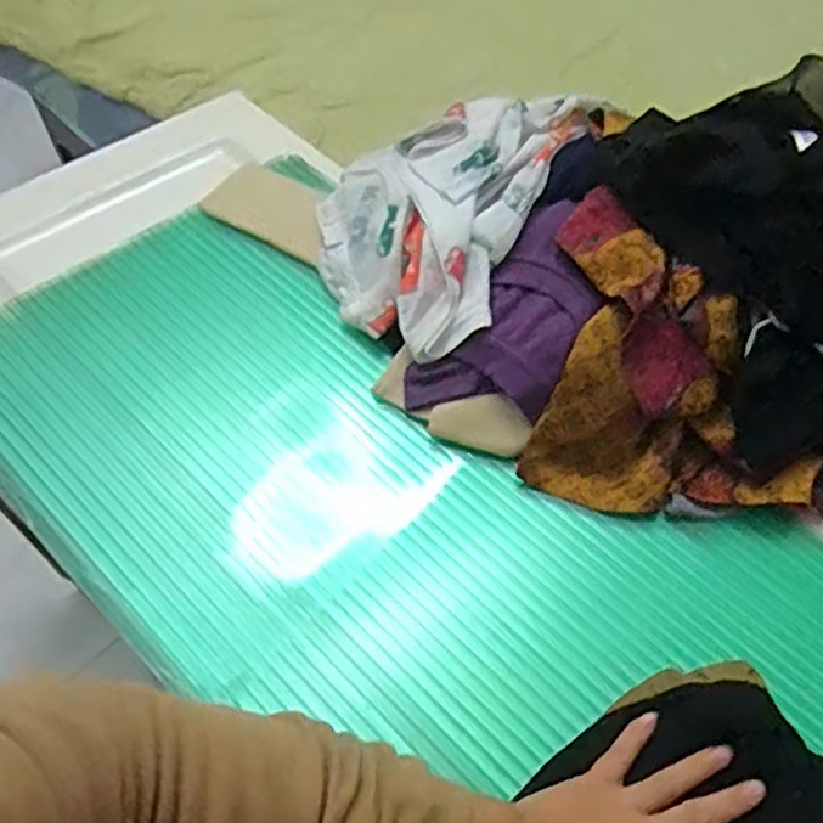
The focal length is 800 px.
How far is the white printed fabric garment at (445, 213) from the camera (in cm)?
72.1
